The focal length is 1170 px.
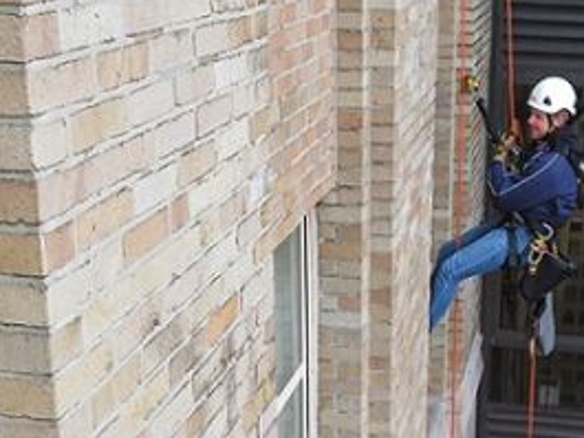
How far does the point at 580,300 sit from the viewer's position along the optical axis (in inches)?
351

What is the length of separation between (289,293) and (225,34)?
2.09 meters

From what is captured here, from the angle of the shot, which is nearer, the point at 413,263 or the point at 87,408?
the point at 87,408

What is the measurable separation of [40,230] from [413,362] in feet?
13.1

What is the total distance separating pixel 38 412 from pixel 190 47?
851mm

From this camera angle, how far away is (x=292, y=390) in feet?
15.1

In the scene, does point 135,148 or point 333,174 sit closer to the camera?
point 135,148

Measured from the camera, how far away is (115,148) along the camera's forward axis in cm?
207

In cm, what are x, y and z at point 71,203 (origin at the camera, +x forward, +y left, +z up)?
(191, 35, 2)

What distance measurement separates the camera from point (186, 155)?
93.8 inches

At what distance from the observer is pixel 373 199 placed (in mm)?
4818

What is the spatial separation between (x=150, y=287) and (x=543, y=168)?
14.9 feet

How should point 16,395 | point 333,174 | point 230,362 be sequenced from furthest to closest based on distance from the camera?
1. point 333,174
2. point 230,362
3. point 16,395

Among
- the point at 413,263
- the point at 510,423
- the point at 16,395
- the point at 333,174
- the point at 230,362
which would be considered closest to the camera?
the point at 16,395

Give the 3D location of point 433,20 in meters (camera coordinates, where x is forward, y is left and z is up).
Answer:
(5.94, -0.71, 0.99)

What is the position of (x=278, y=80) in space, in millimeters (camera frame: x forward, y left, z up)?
(3686, 35, 424)

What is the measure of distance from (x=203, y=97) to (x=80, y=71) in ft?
1.83

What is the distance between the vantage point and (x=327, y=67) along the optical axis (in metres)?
4.40

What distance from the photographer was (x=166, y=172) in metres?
2.29

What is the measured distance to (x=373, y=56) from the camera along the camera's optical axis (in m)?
4.68

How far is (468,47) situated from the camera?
6930 millimetres

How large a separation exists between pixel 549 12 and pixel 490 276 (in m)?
2.03

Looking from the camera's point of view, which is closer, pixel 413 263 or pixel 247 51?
pixel 247 51
